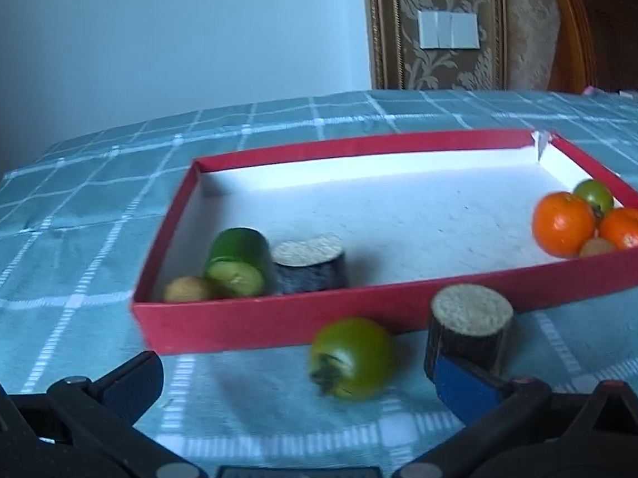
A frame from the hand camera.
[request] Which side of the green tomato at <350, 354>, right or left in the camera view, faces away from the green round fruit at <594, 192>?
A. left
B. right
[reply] A. left
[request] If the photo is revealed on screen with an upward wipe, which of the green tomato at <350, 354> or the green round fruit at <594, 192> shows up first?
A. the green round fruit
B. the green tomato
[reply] B. the green tomato
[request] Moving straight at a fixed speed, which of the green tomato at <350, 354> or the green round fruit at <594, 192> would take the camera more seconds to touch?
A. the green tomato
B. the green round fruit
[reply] B. the green round fruit
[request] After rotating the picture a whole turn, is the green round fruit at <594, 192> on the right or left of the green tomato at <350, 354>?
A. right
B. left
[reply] A. right
